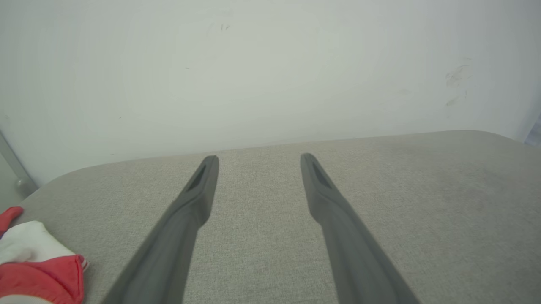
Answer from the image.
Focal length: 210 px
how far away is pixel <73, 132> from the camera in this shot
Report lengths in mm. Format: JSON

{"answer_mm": 561}

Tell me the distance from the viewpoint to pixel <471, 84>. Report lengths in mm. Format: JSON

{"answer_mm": 682}

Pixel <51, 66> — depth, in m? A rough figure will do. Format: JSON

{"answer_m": 0.48}

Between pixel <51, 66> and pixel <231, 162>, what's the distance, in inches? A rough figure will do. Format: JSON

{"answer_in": 21}

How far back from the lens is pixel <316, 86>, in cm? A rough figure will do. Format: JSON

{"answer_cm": 60}

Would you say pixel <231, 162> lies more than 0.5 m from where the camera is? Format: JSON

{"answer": false}

